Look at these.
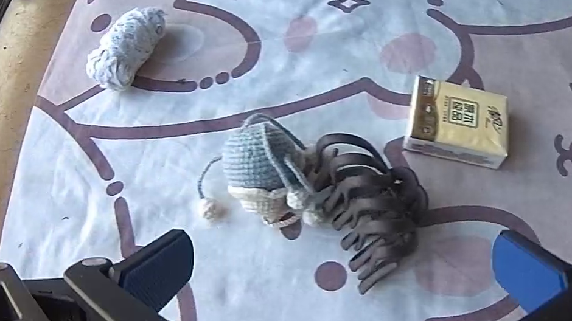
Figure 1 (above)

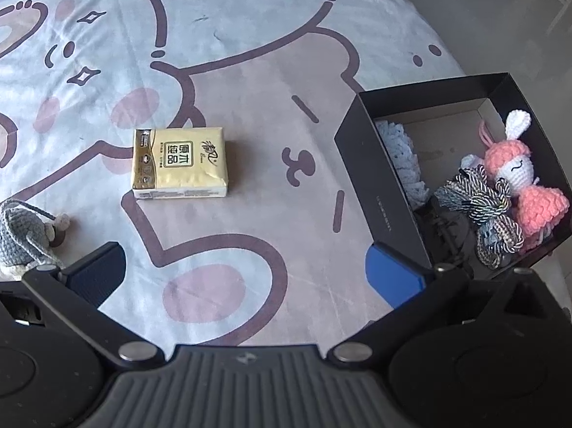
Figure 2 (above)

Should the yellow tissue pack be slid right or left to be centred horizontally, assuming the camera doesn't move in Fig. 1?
left
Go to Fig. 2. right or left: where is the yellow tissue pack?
left
